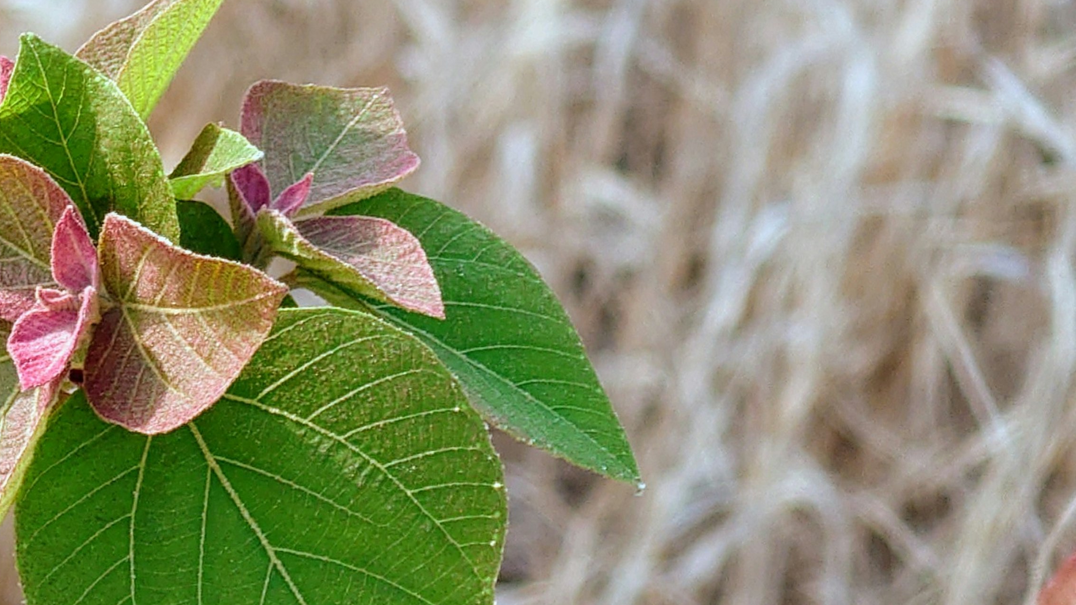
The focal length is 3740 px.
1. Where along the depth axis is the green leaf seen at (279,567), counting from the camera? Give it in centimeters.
41.0 centimeters
